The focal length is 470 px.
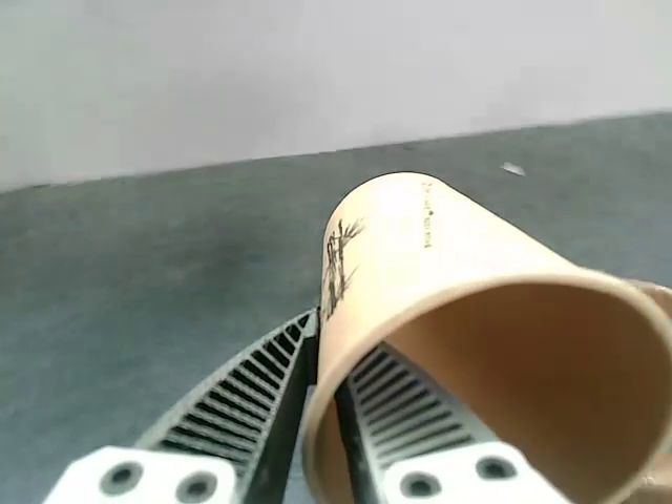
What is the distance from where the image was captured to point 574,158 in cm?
42.7

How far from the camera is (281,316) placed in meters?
0.41

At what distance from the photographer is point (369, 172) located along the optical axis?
0.46m

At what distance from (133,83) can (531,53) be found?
0.32 meters

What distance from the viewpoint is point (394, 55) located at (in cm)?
37.0

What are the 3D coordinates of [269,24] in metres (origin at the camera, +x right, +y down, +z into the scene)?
(-0.047, -0.164, 0.344)

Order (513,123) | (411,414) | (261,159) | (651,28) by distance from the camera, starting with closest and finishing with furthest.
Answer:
(411,414) → (651,28) → (513,123) → (261,159)

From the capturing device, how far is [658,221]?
386 mm

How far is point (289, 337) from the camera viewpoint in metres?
0.12

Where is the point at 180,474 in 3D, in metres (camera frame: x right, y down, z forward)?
(-0.024, 0.035, 0.074)

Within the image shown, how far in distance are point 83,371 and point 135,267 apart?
10.2 centimetres

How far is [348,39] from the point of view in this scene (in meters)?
0.36

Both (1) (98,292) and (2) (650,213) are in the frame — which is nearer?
(2) (650,213)

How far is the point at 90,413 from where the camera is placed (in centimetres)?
39.4

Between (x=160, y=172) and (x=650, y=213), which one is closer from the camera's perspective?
(x=650, y=213)

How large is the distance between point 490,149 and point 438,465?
1.355 feet

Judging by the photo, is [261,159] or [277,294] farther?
[261,159]

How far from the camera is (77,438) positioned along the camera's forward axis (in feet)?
1.26

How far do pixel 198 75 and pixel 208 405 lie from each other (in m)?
0.34

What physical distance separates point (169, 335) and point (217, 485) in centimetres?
36.7

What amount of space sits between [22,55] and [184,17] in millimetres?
133

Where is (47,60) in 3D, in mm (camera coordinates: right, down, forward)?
(-220, -147, 364)

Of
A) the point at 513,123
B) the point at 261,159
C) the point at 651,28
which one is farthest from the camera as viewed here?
the point at 261,159
